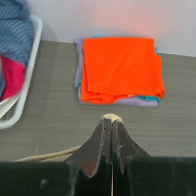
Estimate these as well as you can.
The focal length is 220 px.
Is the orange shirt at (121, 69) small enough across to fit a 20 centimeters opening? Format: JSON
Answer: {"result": false}
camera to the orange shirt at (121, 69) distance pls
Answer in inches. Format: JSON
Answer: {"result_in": 25.4}
